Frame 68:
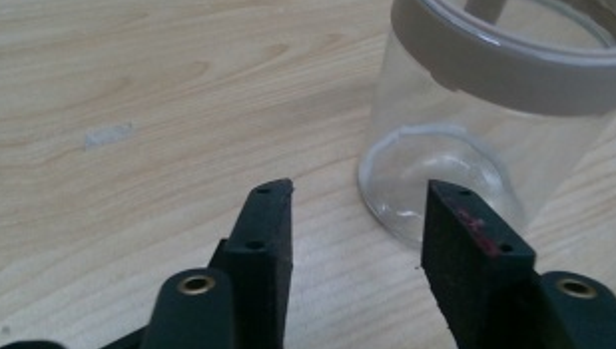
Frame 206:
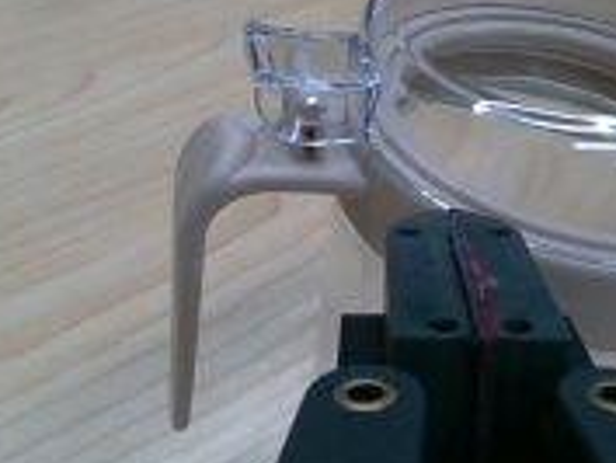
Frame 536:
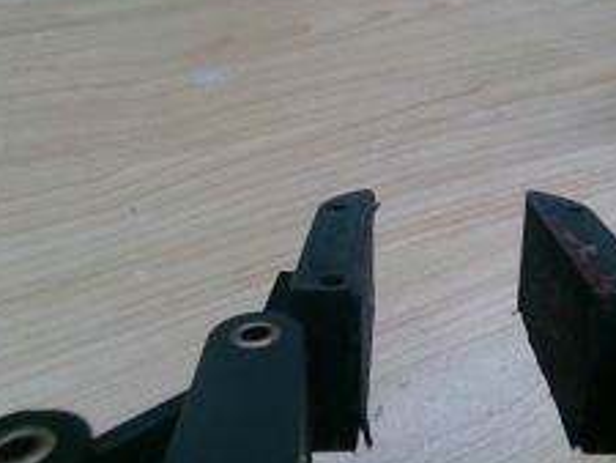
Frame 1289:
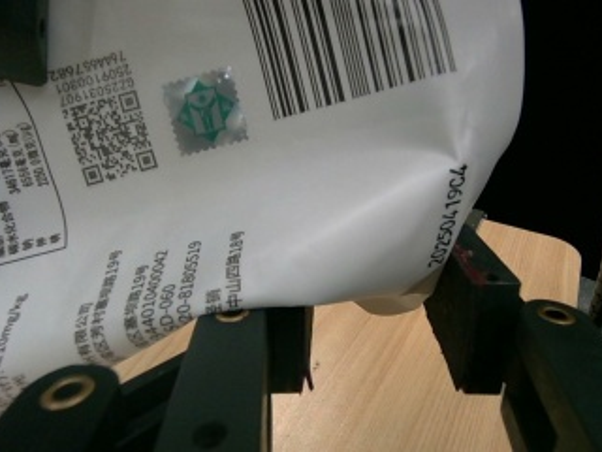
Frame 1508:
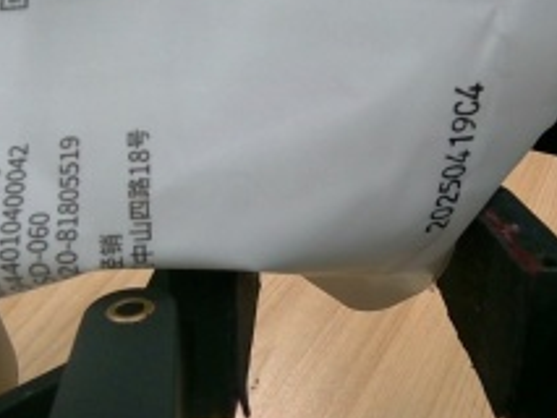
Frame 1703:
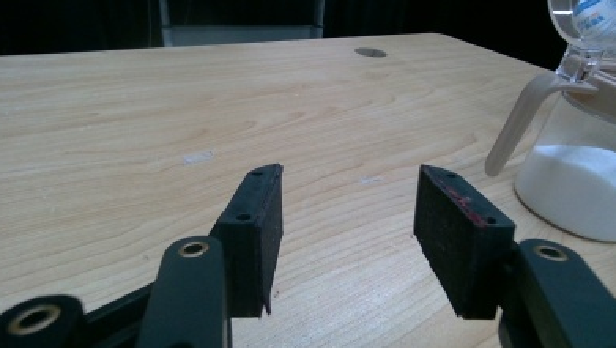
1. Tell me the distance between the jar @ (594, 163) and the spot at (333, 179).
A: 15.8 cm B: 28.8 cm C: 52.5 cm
A
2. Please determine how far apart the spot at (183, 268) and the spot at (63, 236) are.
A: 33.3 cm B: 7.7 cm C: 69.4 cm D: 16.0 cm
D
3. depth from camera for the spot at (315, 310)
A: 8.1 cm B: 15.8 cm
B
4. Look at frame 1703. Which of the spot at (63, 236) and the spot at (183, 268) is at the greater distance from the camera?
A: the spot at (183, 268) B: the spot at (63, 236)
B
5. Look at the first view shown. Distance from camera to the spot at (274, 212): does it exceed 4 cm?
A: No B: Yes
B
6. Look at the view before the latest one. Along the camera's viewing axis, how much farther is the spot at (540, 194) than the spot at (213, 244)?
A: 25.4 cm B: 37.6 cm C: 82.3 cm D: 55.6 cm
A
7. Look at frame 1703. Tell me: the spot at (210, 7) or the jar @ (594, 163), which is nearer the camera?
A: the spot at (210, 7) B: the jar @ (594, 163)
B
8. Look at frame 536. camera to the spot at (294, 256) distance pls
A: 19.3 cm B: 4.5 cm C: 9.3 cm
A
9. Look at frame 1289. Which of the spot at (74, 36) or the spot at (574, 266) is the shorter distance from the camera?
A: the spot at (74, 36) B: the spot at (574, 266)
A
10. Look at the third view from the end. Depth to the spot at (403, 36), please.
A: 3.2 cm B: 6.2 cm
B
